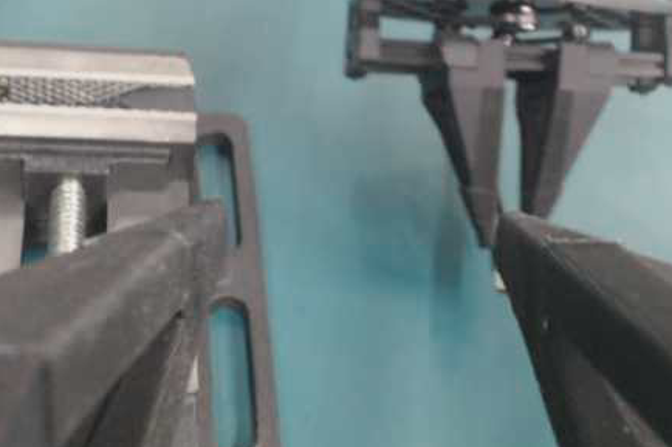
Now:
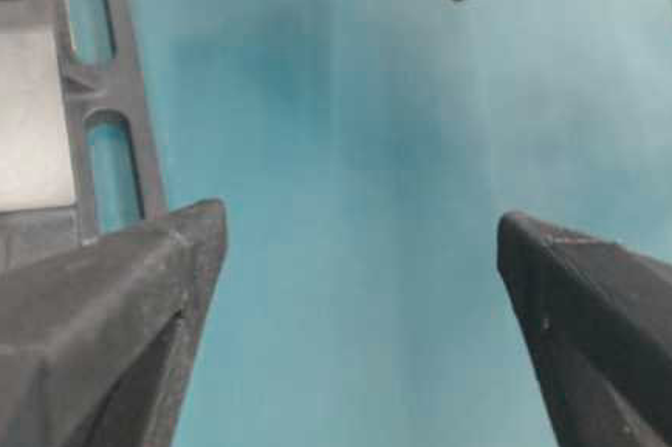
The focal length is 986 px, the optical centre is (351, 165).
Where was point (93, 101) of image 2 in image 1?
[218, 287]
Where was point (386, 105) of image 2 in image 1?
[486, 309]
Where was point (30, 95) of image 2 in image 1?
hidden
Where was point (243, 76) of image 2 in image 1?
[354, 271]
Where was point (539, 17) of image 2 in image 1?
[637, 231]
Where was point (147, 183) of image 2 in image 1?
[261, 371]
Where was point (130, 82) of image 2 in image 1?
[252, 272]
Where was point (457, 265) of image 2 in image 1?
out of view
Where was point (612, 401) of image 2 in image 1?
on the gripper
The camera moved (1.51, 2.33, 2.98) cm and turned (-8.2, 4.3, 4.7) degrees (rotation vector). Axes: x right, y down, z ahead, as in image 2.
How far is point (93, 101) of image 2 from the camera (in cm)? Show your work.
In image 1: (218, 287)
Lens distortion: small
With the camera's turn undone = (218, 287) rotated by (8.2, -4.3, -4.7) degrees = (148, 160)
Disparity in y = 160 - 101 = 59 px
Pixels from centre = 160 - 165 = -5 px
Depth = (focal length * move down - pixels from centre * move ahead) / disparity = (986 * 2.33 - (-5) * 2.98) / 59 = (2297.38 - (-14.9)) / 59 = 2312.28 / 59 = 39.2 cm
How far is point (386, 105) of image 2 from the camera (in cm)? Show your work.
In image 1: (486, 309)
Lens distortion: small
With the camera's turn undone = (486, 309) rotated by (8.2, -4.3, -4.7) degrees = (416, 158)
Disparity in y = 158 - 105 = 53 px
Pixels from centre = 158 - 165 = -7 px
Depth = (focal length * move down - pixels from centre * move ahead) / disparity = (986 * 2.33 - (-7) * 2.98) / 53 = (2297.38 - (-20.86)) / 53 = 2318.24 / 53 = 43.7 cm
